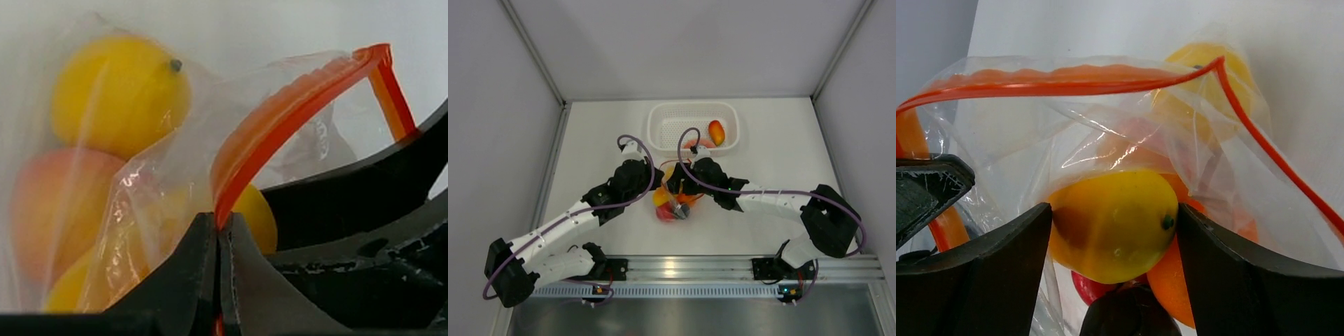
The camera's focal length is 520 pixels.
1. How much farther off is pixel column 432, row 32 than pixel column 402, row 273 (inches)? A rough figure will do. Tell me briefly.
Around 13 in, I think.
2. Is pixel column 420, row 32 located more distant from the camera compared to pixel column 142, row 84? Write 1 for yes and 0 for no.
1
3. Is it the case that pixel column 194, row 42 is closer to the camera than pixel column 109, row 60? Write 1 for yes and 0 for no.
0
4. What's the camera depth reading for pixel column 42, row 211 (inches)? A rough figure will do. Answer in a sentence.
Its depth is about 10 in.
